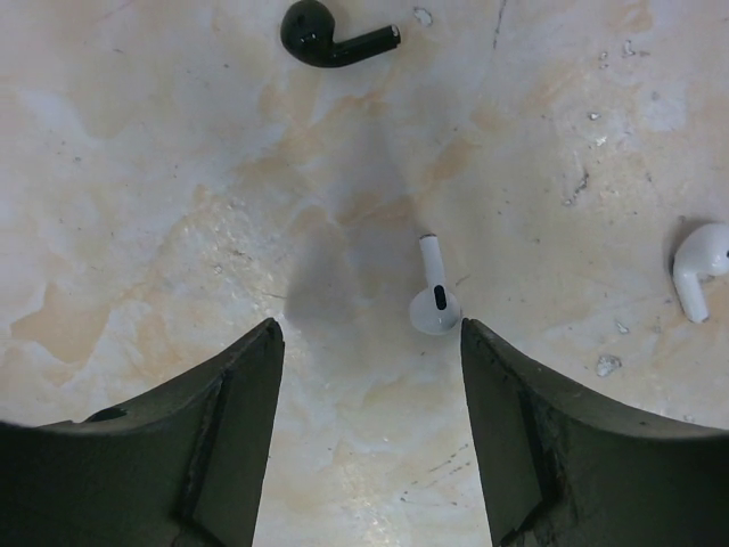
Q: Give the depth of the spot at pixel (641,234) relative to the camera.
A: I'd estimate 140 millimeters.
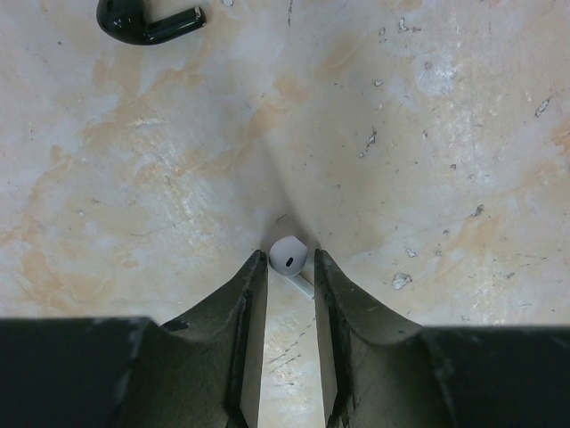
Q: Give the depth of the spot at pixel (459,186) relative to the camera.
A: I'd estimate 136 millimeters.
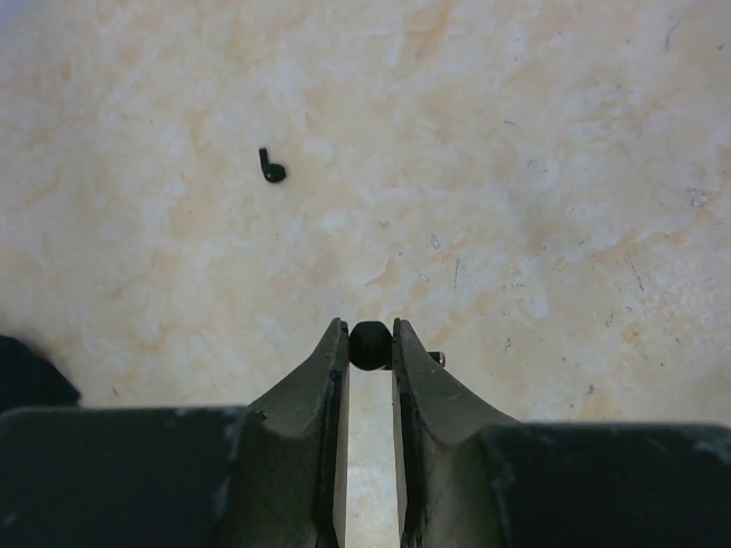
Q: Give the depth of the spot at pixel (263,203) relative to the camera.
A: I'd estimate 339 millimeters.
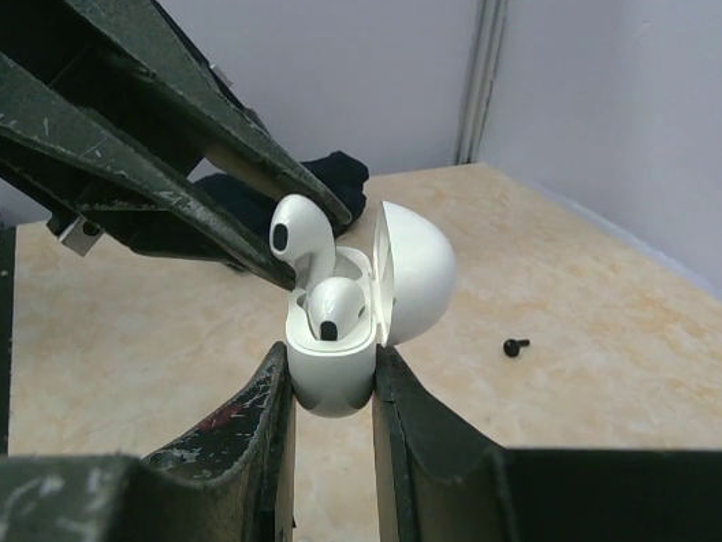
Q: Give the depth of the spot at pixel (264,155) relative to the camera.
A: I'd estimate 130 millimeters.
